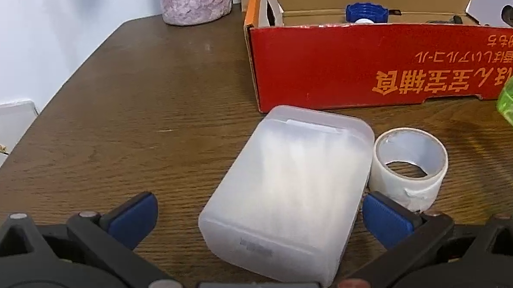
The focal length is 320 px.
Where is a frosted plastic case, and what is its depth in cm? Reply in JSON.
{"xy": [280, 215], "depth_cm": 12.6}
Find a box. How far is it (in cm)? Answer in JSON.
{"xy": [309, 60], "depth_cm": 21.6}
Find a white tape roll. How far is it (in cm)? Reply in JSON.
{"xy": [409, 145], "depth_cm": 18.0}
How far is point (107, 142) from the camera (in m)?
0.24
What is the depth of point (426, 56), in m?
0.21
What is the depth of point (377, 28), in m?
0.20
